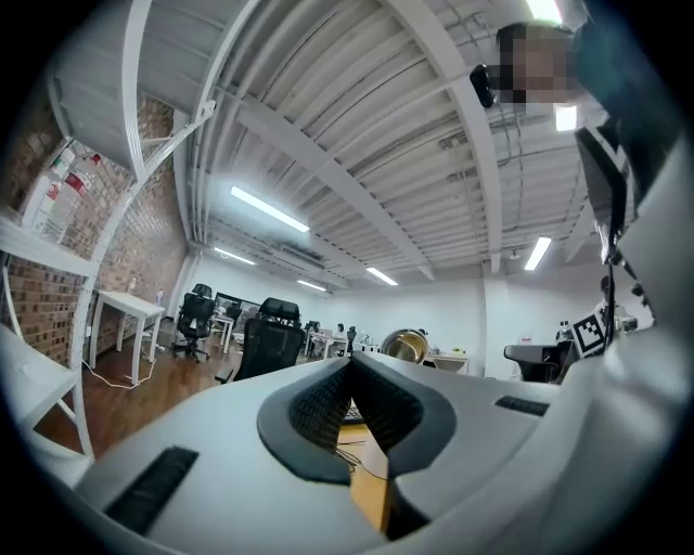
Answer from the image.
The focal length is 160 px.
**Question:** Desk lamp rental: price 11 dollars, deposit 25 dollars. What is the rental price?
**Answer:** The rental price is 11 dollars.

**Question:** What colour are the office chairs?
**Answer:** Black

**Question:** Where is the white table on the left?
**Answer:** The white table is next to the brick wall.

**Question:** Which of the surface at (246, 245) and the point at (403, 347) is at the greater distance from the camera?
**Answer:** surface at (246, 245)

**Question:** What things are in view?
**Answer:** Office chairs, tables, shelves, bottles, ceiling lights, a gripper

